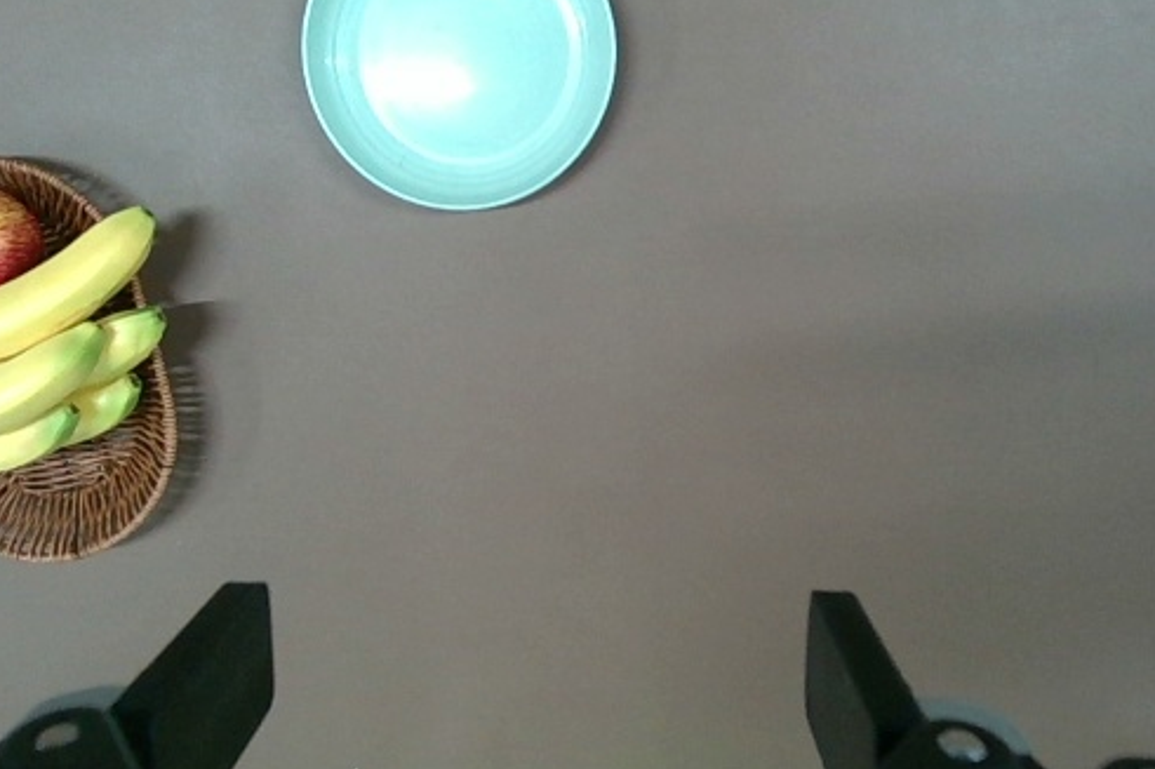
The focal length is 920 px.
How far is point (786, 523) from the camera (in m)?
0.66
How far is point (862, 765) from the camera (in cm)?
11.8
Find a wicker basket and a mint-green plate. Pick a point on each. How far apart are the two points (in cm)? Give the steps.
Wicker basket: at (52, 502), depth ≈ 64.1 cm
Mint-green plate: at (462, 45), depth ≈ 59.2 cm
Difference across the image ≈ 42.9 cm
Depth difference = 64.1 - 59.2 = 4.9 cm
Total distance = √(difference across the image² + depth difference²) = √(42.9² + 4.9²) = 43.2 cm
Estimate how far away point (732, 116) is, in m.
0.61
